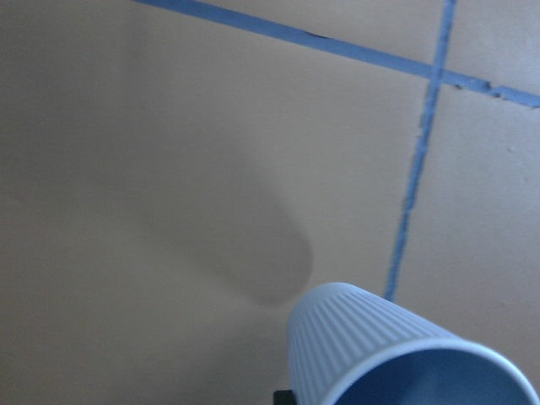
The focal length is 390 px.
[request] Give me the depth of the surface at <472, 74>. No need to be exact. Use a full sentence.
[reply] The depth of the surface at <472, 74> is 29cm.
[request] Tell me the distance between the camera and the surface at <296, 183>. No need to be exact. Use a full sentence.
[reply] In camera coordinates, the surface at <296, 183> has a depth of 27cm.
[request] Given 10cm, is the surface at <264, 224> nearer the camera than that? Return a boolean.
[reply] False
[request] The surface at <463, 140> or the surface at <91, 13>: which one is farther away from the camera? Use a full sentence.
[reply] Seen from the camera, of the surface at <463, 140> and the surface at <91, 13> the further one is the surface at <463, 140>.
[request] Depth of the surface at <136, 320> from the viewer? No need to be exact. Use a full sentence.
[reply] The estimated depth of the surface at <136, 320> from the camera is 25cm.
